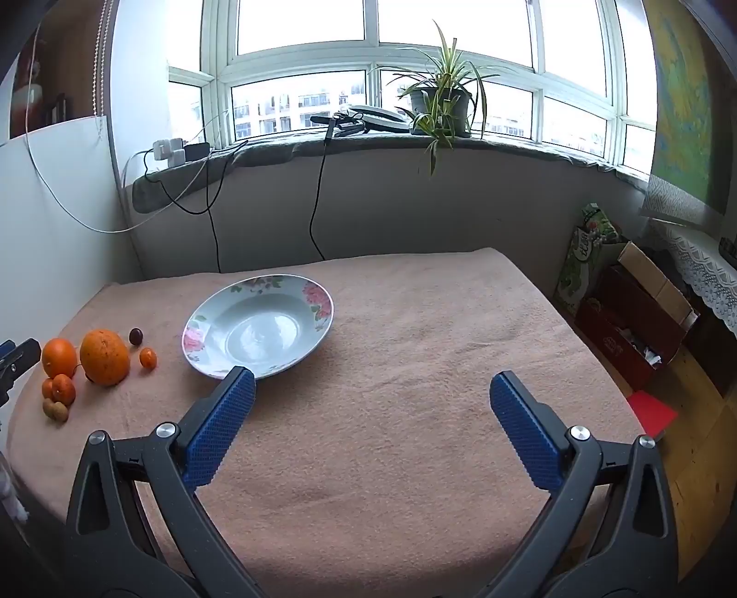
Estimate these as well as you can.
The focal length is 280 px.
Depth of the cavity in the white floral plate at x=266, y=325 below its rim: 2.7 centimeters
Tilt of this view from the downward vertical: 56°
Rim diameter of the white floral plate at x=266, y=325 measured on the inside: 16.4 centimeters
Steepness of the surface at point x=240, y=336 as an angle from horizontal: 3°
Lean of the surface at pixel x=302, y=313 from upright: 61°
